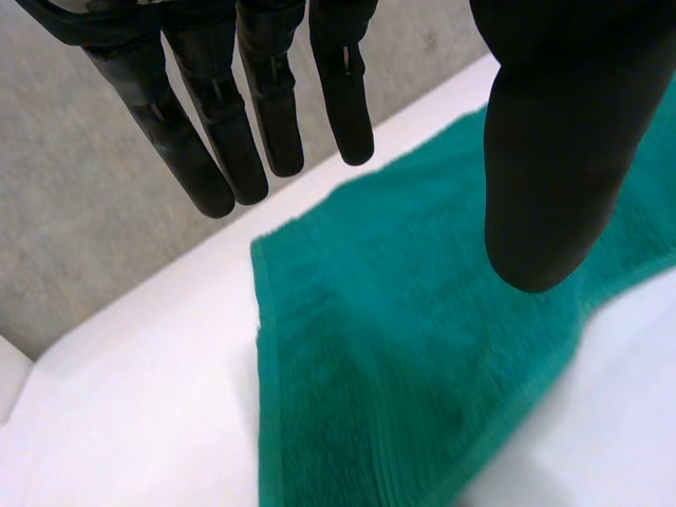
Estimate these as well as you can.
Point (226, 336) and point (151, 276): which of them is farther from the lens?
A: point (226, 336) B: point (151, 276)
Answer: B: point (151, 276)
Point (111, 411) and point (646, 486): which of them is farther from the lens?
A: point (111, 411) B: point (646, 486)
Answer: A: point (111, 411)
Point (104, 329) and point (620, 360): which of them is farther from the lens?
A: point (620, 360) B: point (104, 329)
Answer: B: point (104, 329)
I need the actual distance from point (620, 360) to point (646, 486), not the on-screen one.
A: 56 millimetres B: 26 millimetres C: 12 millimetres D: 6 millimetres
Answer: A: 56 millimetres
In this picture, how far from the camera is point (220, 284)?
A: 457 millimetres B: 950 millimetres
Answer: A: 457 millimetres
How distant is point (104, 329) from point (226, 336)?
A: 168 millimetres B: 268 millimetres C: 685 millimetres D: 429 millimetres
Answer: B: 268 millimetres
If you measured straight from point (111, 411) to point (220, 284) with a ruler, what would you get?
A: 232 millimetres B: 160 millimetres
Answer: B: 160 millimetres
